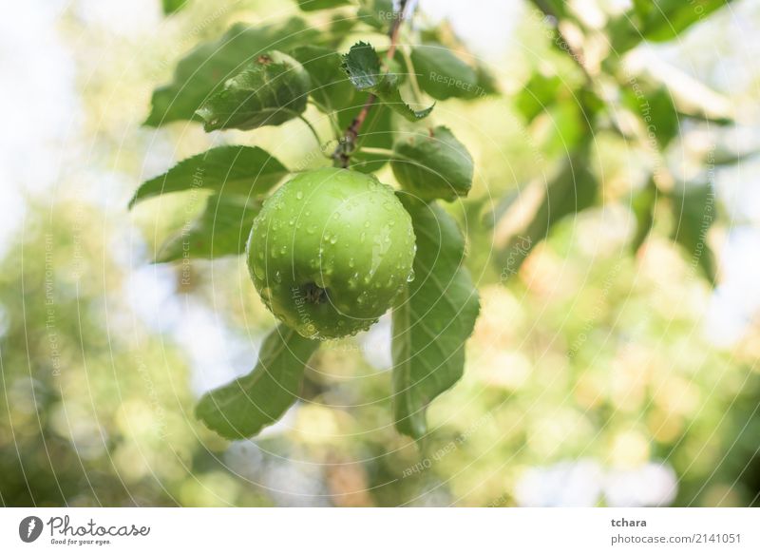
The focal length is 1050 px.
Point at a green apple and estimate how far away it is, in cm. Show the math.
Location: (331, 251)
Edges: (287, 323), (376, 179)
Size in pixels = √((376 − 287)² + (323 − 179)²) = 169 px
Real size ≈ 6.2 cm
Distance = focal length × real size / size in pixels = 1050 × 6.2 / 169 = 38.5 cm
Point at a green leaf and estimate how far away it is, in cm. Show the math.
Location: (431, 317)
Edges: (416, 437), (445, 211)
Size in pixels = √((445 − 416)² + (437 − 211)²) = 228 px
Real size ≈ 10.0 cm
Distance = focal length × real size / size in pixels = 1050 × 10.0 / 228 = 46.1 cm
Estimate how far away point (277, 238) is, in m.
0.379
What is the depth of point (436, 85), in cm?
48.9
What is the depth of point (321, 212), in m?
0.373
